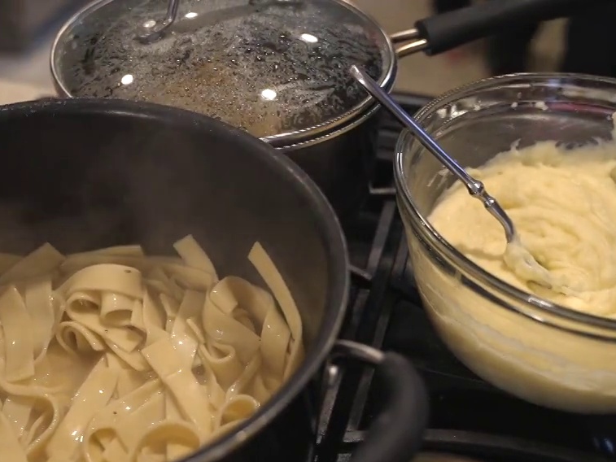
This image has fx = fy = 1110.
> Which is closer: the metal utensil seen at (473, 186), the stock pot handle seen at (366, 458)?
the stock pot handle
